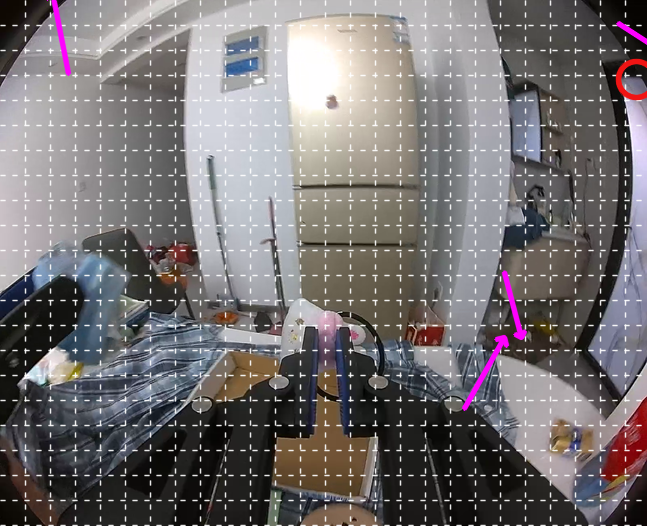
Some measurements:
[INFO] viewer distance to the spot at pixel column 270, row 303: 1.85 metres.
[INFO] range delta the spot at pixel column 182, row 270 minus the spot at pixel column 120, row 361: 2.28 metres.
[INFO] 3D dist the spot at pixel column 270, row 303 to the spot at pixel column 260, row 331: 0.27 metres.
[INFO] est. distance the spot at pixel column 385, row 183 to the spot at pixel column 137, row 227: 2.81 metres.
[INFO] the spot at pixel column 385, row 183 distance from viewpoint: 0.93 metres.
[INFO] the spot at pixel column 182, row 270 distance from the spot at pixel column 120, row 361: 2.63 metres.
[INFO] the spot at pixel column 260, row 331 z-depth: 1.65 metres.
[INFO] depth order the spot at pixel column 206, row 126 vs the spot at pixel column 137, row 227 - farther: The spot at pixel column 137, row 227.
